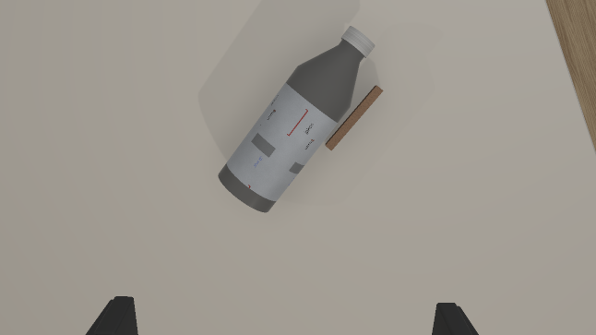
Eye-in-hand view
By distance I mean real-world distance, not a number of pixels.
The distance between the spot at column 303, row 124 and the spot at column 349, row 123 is 6.3 cm.
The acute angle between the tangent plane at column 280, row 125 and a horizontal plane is 20°.
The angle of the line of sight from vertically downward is 10°.
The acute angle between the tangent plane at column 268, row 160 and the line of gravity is 89°.
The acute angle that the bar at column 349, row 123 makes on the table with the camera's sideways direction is 50°.
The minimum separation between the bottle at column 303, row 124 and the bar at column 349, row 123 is 0.8 cm.
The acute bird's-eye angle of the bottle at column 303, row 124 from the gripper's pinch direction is 54°.
